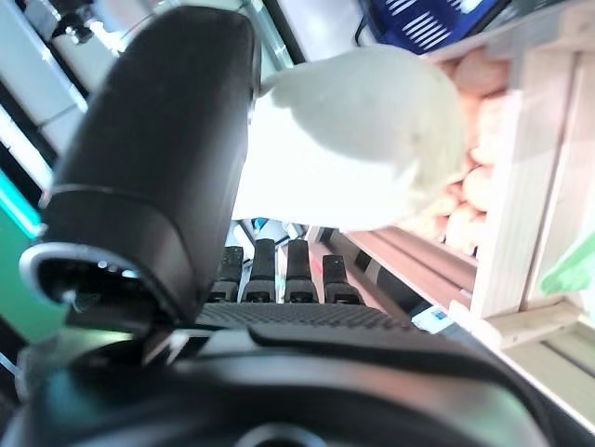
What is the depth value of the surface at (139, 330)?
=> around 51 mm
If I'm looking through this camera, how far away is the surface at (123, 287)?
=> around 53 mm
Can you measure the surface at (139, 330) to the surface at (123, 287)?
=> around 9 mm
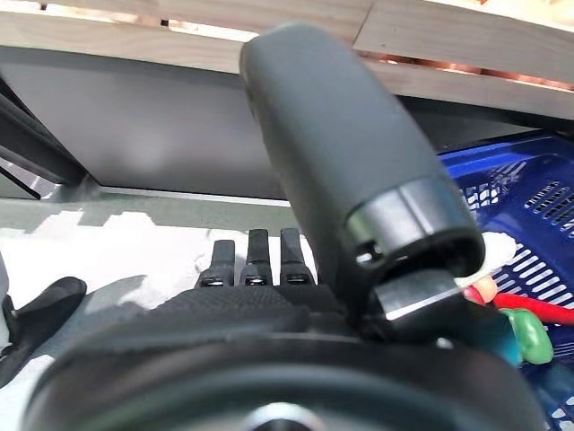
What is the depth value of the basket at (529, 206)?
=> around 451 mm
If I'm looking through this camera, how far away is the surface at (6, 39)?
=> around 299 mm
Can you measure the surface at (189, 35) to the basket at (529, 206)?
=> around 560 mm
